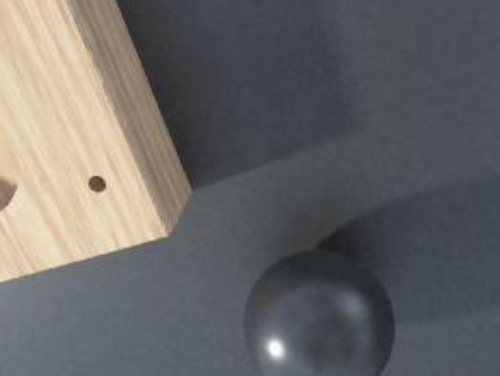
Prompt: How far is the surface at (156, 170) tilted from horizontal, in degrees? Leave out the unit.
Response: 90

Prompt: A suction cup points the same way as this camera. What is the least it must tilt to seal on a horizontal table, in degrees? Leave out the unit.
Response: 23

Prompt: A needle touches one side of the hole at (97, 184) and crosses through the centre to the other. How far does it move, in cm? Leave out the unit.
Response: 0.4

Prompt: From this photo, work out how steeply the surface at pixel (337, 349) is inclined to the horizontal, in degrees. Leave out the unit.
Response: 22

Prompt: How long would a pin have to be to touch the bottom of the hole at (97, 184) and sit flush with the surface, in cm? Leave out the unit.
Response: 0.5

